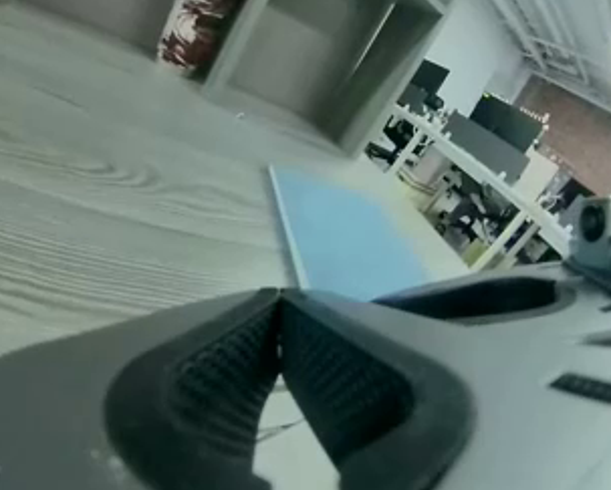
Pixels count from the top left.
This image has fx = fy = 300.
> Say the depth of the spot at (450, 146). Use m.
2.232 meters
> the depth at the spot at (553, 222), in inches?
67.2 inches
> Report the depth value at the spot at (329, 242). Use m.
0.248 meters
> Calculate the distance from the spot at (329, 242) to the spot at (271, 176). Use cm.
8.5 centimeters
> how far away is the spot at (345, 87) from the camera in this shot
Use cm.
50.2 centimeters
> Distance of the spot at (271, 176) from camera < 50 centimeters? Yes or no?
yes
